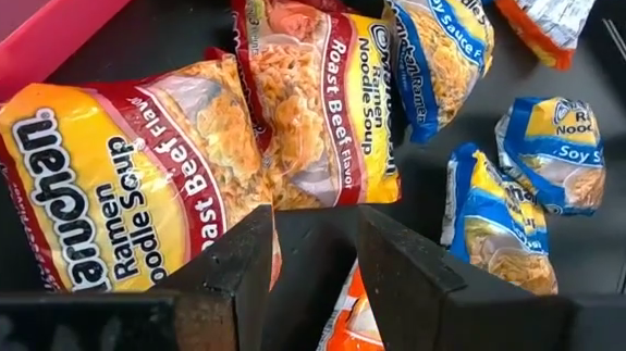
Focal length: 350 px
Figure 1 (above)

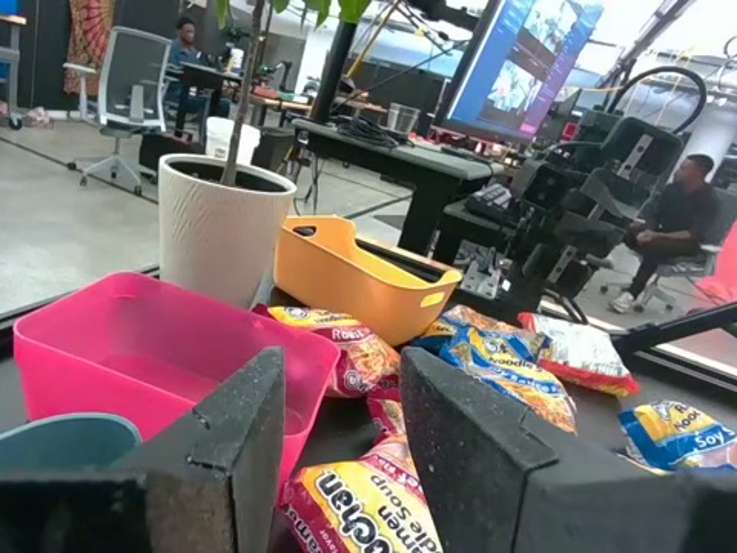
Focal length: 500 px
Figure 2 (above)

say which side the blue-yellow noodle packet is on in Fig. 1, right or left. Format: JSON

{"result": "right"}

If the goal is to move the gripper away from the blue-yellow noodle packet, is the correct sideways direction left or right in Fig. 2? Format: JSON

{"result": "left"}

